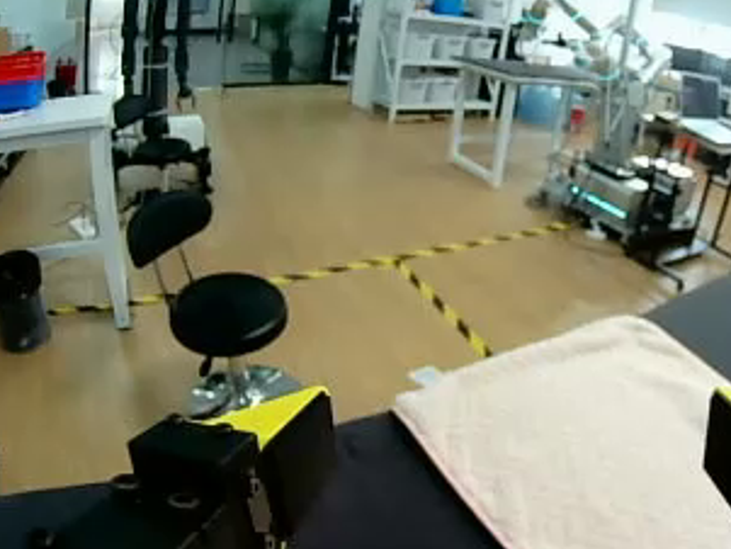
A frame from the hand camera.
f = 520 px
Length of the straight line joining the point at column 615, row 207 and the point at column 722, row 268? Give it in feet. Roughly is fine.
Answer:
2
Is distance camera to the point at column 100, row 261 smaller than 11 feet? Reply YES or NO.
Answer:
YES
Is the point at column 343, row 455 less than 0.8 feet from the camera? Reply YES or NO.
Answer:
NO
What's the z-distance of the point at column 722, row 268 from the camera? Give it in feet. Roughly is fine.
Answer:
7
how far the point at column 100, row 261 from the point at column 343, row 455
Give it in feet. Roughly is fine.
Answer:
6
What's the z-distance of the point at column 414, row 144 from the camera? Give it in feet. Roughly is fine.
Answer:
11
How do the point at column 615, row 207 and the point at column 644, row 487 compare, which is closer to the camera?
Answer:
point at column 644, row 487
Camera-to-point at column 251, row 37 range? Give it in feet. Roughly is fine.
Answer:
13
